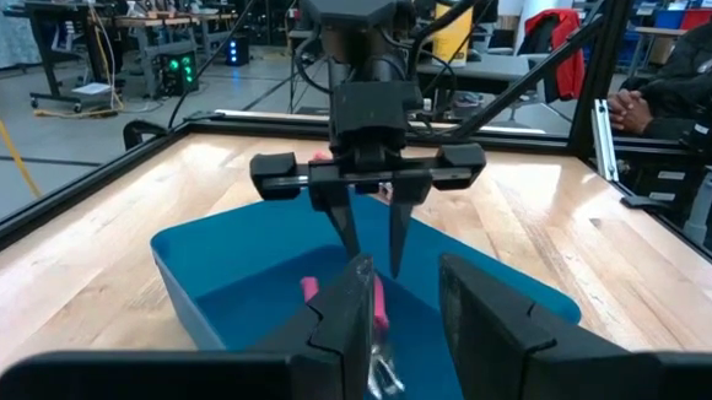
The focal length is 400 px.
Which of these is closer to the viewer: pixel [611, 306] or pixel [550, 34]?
pixel [611, 306]
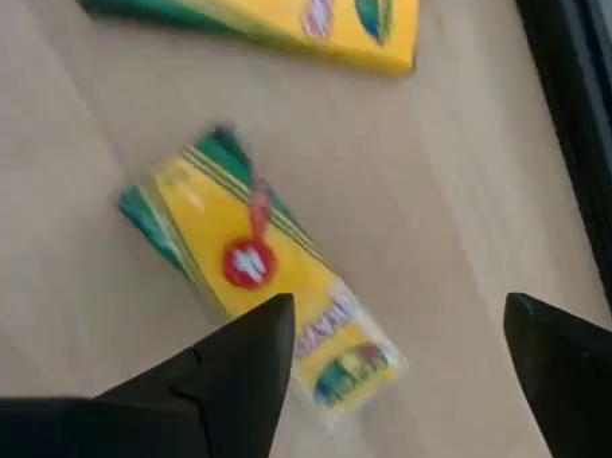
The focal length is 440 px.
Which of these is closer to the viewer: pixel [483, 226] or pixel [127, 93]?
pixel [127, 93]
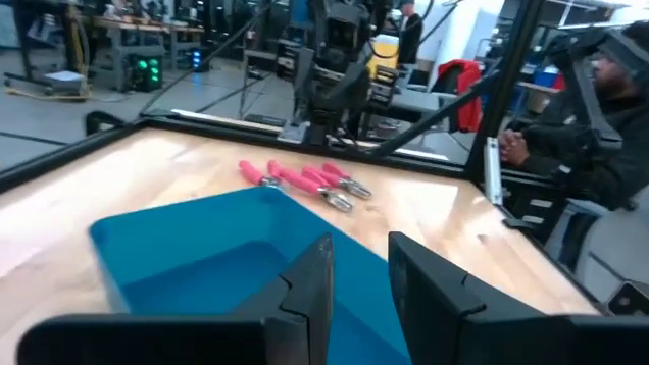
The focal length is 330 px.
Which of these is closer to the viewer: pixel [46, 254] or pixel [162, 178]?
pixel [46, 254]
